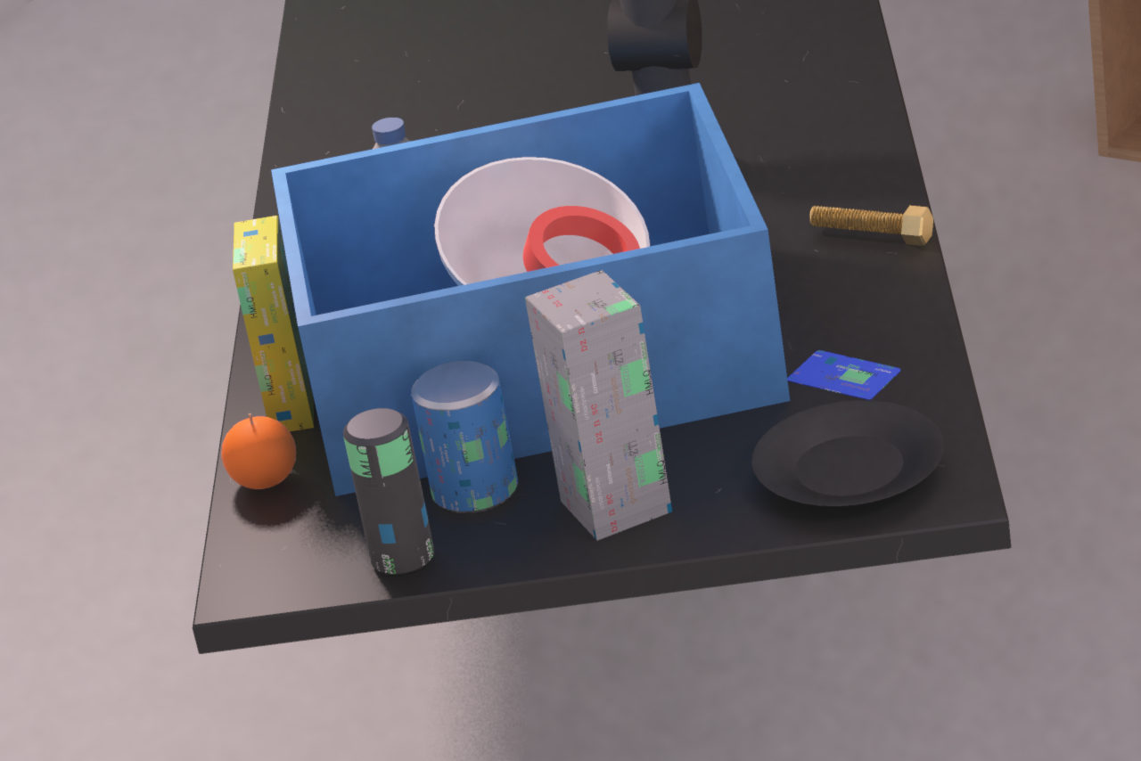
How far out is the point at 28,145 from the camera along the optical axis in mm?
4995

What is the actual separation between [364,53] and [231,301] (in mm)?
1058

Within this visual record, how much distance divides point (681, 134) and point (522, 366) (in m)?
0.352

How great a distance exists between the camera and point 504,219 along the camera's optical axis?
2.830 meters

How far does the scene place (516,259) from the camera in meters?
2.809

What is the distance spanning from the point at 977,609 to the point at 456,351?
1124 mm

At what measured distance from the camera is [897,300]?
9.269 feet

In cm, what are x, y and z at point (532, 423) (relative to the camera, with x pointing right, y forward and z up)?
(-3.2, 267.7, -3.7)

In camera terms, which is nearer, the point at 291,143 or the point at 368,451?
the point at 368,451

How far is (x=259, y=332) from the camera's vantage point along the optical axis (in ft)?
8.958

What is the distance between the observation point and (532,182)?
2.836m

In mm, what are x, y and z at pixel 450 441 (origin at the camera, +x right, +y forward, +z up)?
(-99, 2587, -50)

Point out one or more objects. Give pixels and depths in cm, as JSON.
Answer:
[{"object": "box", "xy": [272, 322], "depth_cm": 272.6}, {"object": "card", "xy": [843, 374], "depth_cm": 272.8}]

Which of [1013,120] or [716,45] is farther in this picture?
[1013,120]

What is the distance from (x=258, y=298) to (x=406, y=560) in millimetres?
304

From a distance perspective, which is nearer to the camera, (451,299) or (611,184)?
(451,299)

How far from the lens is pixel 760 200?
3.025 meters

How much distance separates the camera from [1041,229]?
4.287 metres
